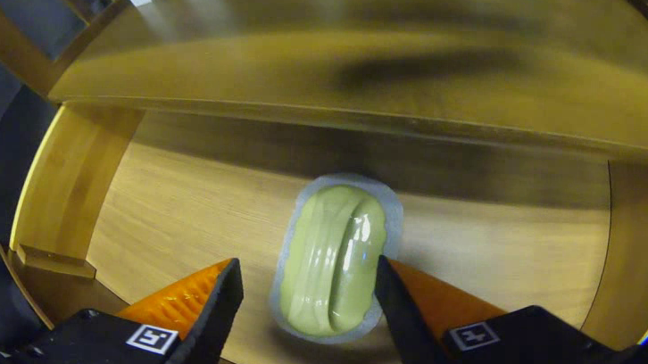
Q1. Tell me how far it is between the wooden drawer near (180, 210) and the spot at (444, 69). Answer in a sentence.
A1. The vector from the wooden drawer near (180, 210) to the spot at (444, 69) has a length of 23.8 cm.

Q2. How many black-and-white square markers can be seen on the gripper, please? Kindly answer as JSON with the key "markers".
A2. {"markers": 2}

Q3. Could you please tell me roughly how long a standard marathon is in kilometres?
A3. About 42.2 kilometres.

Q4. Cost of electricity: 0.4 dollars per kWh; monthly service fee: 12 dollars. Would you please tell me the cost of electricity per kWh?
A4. The electricity costs 0.4 dollars per kWh.

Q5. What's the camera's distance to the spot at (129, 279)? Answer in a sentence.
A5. The spot at (129, 279) appears at a camera distance of 22.3 cm.

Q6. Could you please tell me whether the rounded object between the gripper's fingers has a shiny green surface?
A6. Yes, it does.

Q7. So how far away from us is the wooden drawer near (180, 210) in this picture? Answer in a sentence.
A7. Seen from the camera, the wooden drawer near (180, 210) lies at a depth of 23.9 cm.

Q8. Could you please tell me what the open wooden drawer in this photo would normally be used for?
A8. It is normally used for storing things.

